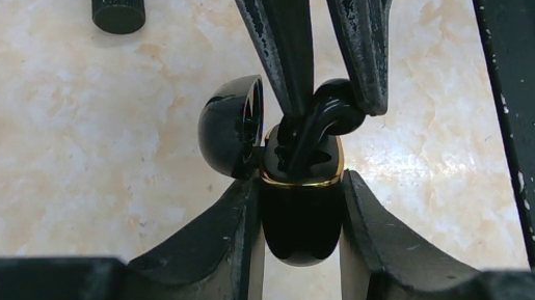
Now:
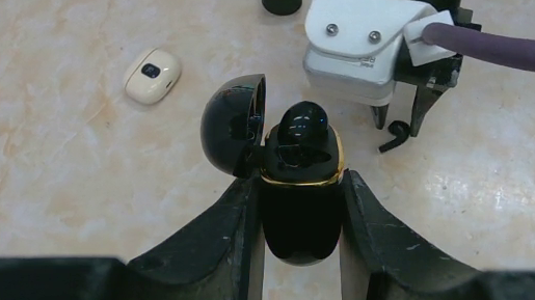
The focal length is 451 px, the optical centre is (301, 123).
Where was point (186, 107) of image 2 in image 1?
[2, 166]
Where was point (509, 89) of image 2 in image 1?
[389, 105]
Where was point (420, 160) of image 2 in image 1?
hidden
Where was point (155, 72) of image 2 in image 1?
out of view
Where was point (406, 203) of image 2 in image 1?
hidden
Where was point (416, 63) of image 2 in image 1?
moved
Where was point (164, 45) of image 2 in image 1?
out of view
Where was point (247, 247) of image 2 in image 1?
on the gripper
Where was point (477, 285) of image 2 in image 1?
on the gripper
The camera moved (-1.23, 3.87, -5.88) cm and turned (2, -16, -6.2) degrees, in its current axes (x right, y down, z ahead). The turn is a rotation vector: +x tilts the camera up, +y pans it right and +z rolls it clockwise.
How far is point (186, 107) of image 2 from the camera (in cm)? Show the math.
In image 1: (2, 166)
Lens distortion: small
Without the rotation = (2, 166) rotated by (-2, 16, 6.2) degrees = (155, 153)
Disparity in y = 153 - 107 = 46 px
Pixels from centre = 153 - 123 = 30 px
Depth = (focal length · move down - pixels from centre · move ahead) / disparity = (451 · 3.87 - 30 · (-5.88)) / 46 = (1745.37 - (-176.4)) / 46 = 1921.77 / 46 = 41.8 cm
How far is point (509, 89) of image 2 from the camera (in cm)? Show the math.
In image 1: (389, 105)
Lens distortion: small
Without the rotation = (389, 105) rotated by (-2, 16, 6.2) degrees = (532, 138)
Disparity in y = 138 - 89 = 49 px
Pixels from centre = 138 - 123 = 15 px
Depth = (focal length · move down - pixels from centre · move ahead) / disparity = (451 · 3.87 - 15 · (-5.88)) / 49 = (1745.37 - (-88.2)) / 49 = 1833.57 / 49 = 37.4 cm
